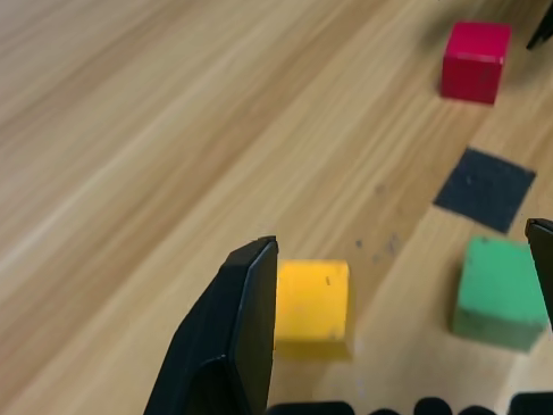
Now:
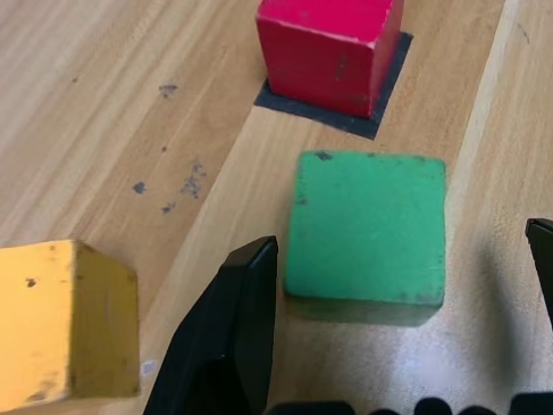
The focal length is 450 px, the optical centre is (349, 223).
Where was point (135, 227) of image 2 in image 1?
[355, 266]
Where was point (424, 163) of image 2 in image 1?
hidden
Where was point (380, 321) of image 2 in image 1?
[505, 342]
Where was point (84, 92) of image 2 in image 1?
[330, 184]
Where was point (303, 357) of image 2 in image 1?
[452, 359]
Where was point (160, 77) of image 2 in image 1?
[375, 181]
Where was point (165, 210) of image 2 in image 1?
[373, 259]
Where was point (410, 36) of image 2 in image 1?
[535, 173]
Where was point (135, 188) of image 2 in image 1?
[356, 244]
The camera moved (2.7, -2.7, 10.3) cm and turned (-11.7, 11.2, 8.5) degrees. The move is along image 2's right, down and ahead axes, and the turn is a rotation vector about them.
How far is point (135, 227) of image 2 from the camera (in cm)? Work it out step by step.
Same point in image 1: (355, 266)
Lens distortion: small
Without the rotation = (355, 266) rotated by (11.7, -11.2, -8.5) degrees = (266, 179)
Parallax in x = 266 - 135 = 131 px
Pixels from centre = 266 - 349 = -83 px
Depth = (focal length * move right - pixels from centre * move ahead) / parallax = (450 * 2.7 - (-83) * 10.3) / 131 = (1215 - (-854.9)) / 131 = 2069.9 / 131 = 15.8 cm
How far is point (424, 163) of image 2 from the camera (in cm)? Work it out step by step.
Same point in image 1: hidden, so can't triangulate
Depth ≈ 12.2 cm
